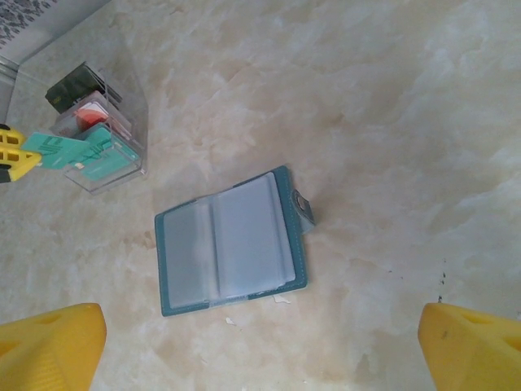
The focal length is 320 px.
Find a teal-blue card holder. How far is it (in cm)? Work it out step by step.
Position in the image: (230, 246)
Opposite edges: (222, 192), (245, 300)
Apparent size = sqrt((245 - 222)**2 + (300 - 192)**2) = 110 px
Actual size ~ 10.0 cm
Depth = focal length * actual size / apparent size = 320 * 10.0 / 110 = 29.1 cm
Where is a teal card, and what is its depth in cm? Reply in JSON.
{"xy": [59, 150], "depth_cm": 35.8}
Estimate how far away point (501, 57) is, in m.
0.21
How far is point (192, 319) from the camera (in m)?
0.29
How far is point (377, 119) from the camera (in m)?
0.25
